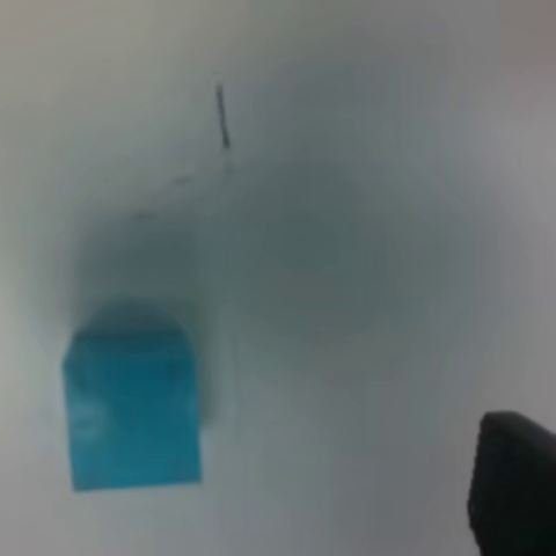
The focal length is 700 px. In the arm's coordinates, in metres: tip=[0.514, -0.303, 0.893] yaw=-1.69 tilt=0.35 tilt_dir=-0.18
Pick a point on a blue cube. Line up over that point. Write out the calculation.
Blue cube: pixel (133, 405)
Going straight down, the gripper lands at: (177, 363)
Error right in the image ~ -0.013 m
Error up in the image ~ -0.013 m
Image right, in the arm's axes = (cos(yaw), sin(yaw)) = (cos(-1.69), sin(-1.69)) = (-0.119, -0.993)
Image up, in the arm's axes = (-sin(yaw), cos(yaw)) = (0.993, -0.119)
Move = error right * image right + error up * image up = -0.013 * (-0.119, -0.993) + (-0.013) * (0.993, -0.119) = (-0.011, 0.014) m
Goal = tip + move = (0.514, -0.303) + (-0.011, 0.014) = (0.503, -0.289) m
Distance to move = sqrt((-0.011)**2 + 0.014**2) = 0.018 m
Lined up already (within 0.02 m)? 0.018 < 0.02, so yes
